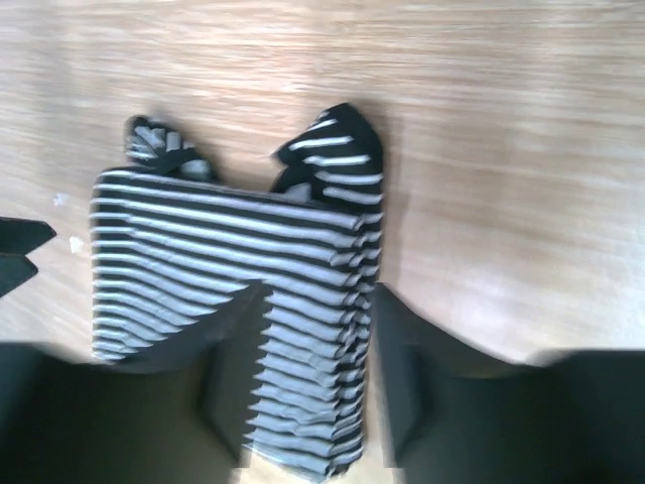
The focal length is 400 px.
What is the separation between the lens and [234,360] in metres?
0.100

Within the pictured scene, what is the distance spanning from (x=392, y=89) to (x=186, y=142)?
13.0 cm

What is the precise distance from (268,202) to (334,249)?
0.142 ft

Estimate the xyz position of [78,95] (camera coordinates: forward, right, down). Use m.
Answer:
(0.299, -0.188, -0.112)

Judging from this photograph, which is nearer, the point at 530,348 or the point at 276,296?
the point at 530,348

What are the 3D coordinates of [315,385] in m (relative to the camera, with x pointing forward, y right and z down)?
(0.212, -0.004, 0.078)

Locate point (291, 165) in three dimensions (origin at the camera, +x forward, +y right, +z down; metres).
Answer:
(0.193, -0.016, -0.037)

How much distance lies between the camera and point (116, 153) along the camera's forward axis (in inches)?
11.59

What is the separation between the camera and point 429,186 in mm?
180

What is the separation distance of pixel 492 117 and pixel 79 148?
12.27 inches

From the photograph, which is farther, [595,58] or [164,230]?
[164,230]

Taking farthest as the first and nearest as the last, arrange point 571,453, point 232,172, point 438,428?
1. point 232,172
2. point 438,428
3. point 571,453

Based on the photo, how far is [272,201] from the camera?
0.661 ft

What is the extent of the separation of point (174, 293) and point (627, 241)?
23.0cm

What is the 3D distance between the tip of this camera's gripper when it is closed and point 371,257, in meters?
0.055

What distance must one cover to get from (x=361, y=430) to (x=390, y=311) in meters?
0.156

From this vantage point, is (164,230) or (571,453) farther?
(164,230)

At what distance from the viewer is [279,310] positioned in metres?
0.209

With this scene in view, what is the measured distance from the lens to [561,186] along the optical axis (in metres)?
0.153

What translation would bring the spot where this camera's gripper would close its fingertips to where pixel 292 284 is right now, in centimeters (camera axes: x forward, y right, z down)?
(5.2, -1.3, 0.4)

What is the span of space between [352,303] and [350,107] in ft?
0.306

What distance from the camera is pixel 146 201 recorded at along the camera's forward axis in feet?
0.803

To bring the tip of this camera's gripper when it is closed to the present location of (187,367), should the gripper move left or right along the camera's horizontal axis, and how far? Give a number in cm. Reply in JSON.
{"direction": "left", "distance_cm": 2.0}

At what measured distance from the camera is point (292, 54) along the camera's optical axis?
197mm

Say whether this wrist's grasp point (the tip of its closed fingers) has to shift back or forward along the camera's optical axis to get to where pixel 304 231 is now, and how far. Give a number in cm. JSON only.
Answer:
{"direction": "forward", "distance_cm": 4.3}

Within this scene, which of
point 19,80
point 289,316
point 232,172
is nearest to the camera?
point 289,316

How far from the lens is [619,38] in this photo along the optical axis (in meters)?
0.132
